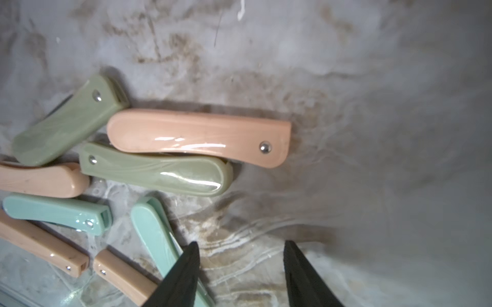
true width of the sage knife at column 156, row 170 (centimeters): 2.1
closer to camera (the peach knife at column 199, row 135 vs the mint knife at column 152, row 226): peach knife
